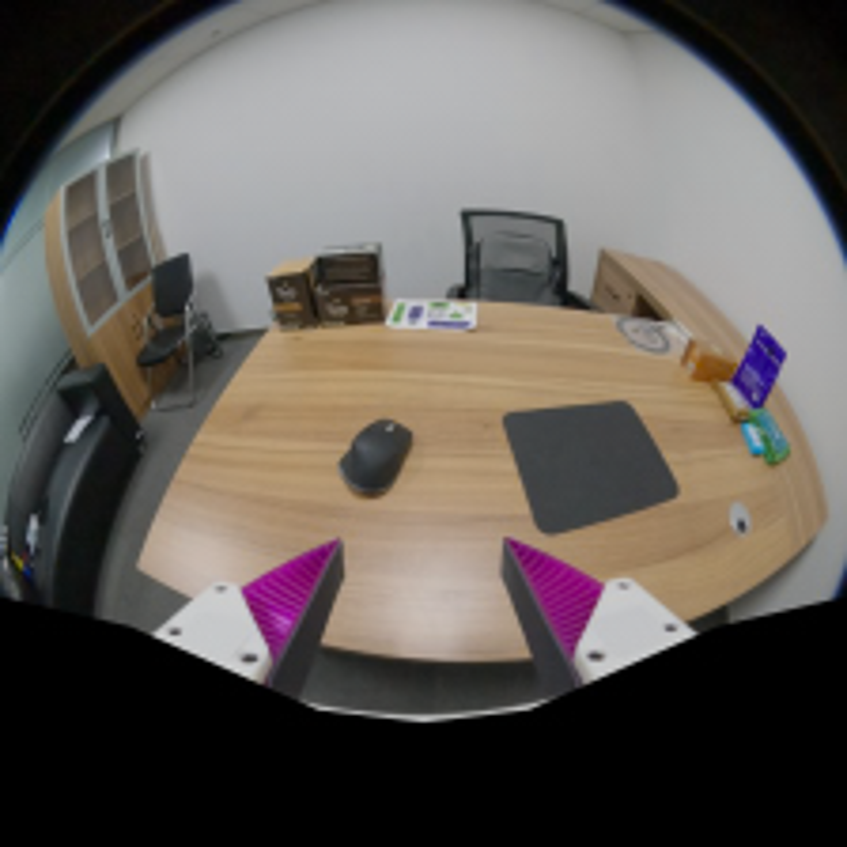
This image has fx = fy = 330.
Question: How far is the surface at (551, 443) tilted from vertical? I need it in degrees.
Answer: 88

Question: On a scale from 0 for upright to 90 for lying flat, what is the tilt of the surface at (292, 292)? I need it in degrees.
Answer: 1

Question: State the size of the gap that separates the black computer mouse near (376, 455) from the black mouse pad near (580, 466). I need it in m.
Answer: 0.140

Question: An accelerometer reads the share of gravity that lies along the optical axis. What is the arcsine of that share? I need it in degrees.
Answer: 47

